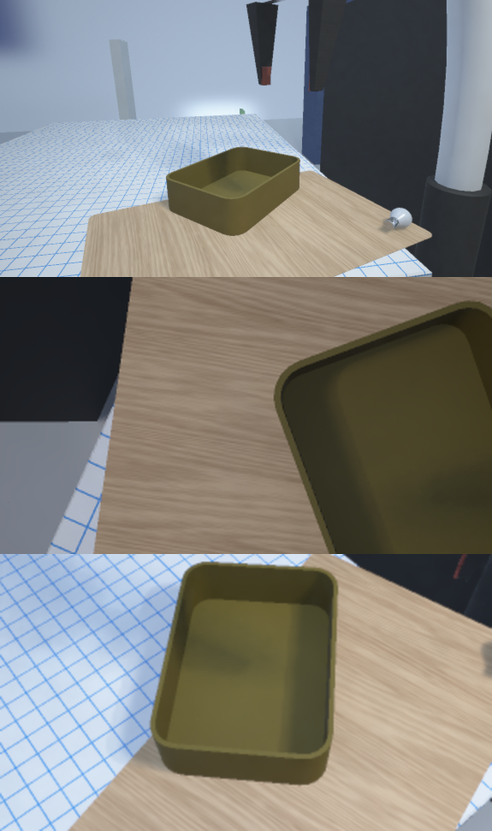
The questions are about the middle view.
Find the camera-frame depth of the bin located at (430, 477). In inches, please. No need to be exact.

13 inches

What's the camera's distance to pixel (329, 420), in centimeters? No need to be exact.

34 centimeters

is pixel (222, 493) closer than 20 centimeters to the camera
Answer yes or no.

no

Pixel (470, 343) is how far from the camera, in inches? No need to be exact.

13 inches

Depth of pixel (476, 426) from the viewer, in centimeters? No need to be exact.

33 centimeters

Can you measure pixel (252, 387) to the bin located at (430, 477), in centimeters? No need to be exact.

15 centimeters

